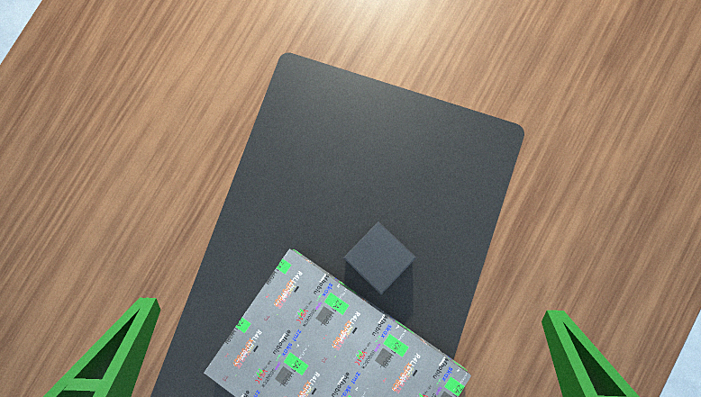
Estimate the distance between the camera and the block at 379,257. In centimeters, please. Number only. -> 38
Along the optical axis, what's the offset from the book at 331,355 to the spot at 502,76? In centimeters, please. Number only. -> 6
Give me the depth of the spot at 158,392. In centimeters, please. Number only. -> 41
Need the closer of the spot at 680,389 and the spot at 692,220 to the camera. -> spot at 692,220
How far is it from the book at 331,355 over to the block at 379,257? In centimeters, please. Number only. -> 9
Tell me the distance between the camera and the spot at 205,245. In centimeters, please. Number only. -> 43
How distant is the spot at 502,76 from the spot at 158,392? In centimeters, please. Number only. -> 42
